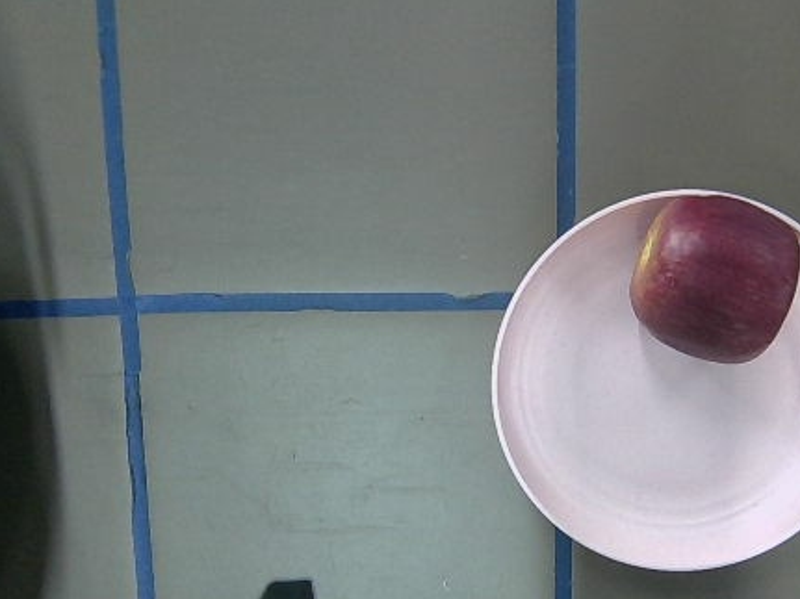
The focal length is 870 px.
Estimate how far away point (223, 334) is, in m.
0.48
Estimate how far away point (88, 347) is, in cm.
47.9
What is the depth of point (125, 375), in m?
0.48
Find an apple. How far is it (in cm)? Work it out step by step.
Location: (713, 282)
Endpoints: (690, 353), (741, 201)
Size in pixels = √((741 - 690)² + (353 - 201)²) = 160 px
Actual size ≈ 7.3 cm
Depth = focal length × actual size / size in pixels = 870 × 7.3 / 160 = 39.7 cm
